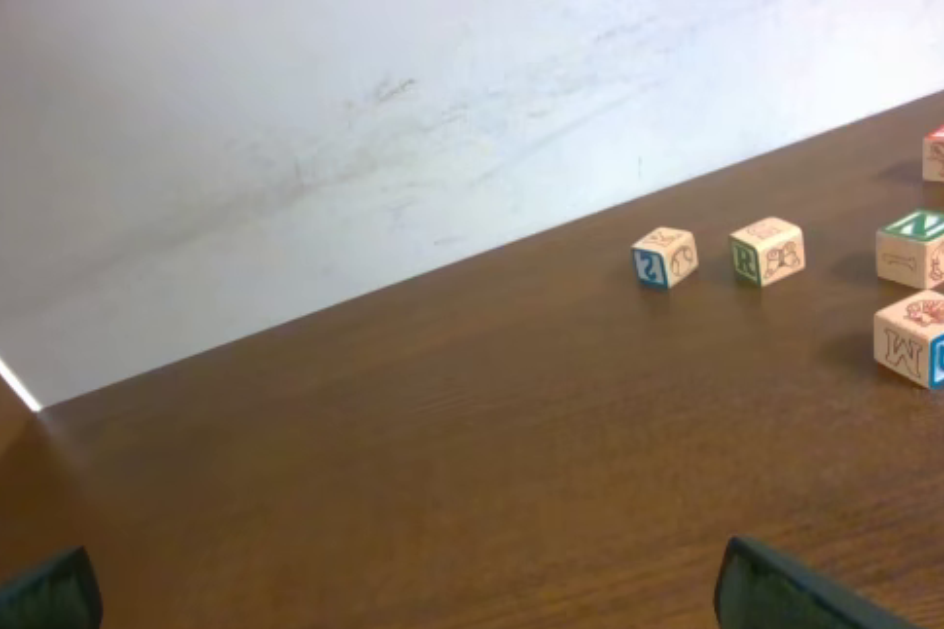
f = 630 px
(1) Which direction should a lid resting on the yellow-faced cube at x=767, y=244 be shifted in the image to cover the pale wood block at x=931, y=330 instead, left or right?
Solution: Right
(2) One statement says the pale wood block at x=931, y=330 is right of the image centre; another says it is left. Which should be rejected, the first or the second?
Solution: The second
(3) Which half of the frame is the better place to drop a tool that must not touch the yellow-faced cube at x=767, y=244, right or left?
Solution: Left
